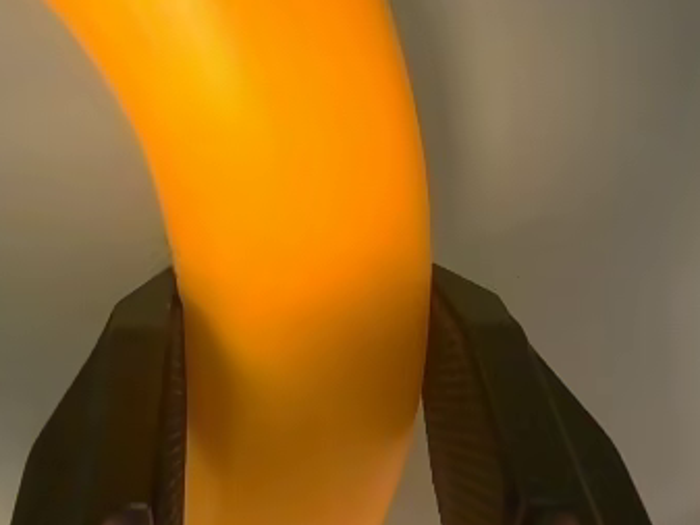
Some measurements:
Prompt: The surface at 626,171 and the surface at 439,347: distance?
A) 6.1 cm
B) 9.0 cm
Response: A)

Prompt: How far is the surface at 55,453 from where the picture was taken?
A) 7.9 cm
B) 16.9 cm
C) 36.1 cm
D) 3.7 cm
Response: A)

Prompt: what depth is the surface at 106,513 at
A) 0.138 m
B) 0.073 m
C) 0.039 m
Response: B)

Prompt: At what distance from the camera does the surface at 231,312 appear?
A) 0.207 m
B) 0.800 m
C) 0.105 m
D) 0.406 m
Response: C)

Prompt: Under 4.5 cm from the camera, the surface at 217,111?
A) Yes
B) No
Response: B)

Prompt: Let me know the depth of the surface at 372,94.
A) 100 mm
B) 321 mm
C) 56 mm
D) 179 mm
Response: A)

